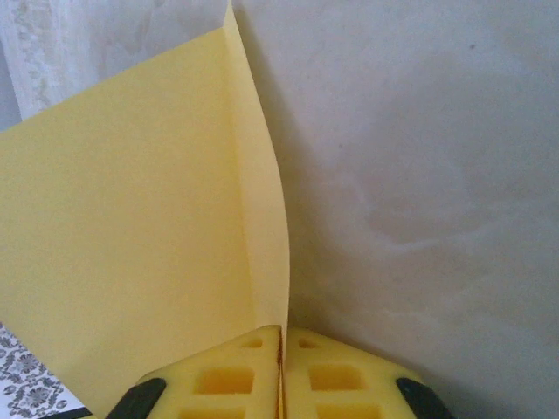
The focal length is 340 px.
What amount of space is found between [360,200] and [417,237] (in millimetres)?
14

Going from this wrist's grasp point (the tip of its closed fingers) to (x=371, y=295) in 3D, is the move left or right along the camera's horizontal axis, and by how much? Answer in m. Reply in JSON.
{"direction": "right", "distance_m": 0.019}

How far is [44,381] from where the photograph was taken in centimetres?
53.9

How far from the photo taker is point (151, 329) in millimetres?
102

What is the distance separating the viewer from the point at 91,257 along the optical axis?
92mm

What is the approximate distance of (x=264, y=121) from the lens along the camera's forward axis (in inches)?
3.36

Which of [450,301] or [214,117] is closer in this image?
[450,301]

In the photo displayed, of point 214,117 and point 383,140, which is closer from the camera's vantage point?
point 383,140

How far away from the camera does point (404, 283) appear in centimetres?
6.8

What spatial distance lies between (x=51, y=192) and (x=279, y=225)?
0.192 ft

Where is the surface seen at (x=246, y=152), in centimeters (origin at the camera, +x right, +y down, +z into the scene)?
(-0.9, -1.6, 9.0)

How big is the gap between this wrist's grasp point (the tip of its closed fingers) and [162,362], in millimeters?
39

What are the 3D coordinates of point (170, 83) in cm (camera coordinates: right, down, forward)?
(-2.8, -3.4, 8.9)

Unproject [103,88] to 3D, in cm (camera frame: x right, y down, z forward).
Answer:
(-4.5, -3.2, 8.7)

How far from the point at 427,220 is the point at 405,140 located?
0.049ft

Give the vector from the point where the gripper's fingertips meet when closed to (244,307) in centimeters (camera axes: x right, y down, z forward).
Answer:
(-1.1, -0.6, 1.2)

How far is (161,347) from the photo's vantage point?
10.3cm

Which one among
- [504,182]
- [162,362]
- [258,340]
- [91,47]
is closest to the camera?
[504,182]

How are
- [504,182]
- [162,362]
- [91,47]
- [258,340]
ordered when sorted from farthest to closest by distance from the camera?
[91,47] → [162,362] → [258,340] → [504,182]

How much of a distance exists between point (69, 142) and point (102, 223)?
0.072ft

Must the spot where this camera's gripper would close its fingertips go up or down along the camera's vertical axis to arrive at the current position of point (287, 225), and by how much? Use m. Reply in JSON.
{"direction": "up", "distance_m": 0.032}

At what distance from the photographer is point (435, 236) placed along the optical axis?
61mm

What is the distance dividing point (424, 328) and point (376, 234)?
2.0 centimetres

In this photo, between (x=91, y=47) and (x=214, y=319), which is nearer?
(x=214, y=319)

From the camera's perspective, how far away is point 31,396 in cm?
52.9

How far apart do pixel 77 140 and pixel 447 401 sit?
10.2 centimetres

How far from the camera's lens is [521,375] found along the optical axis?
0.055 m
